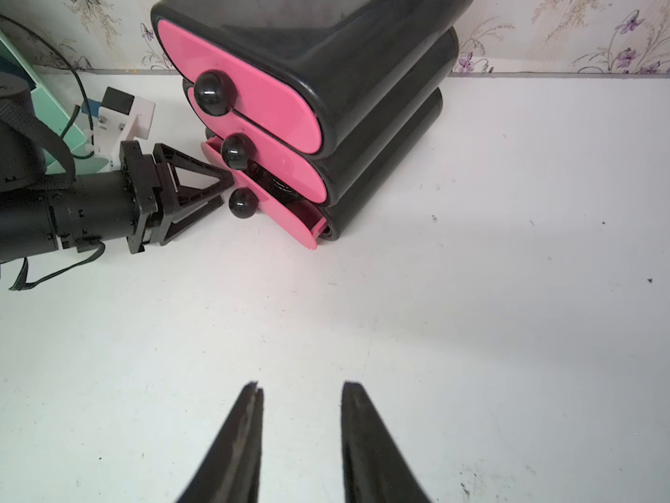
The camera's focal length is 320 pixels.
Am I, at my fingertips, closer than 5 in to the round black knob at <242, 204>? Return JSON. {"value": false}
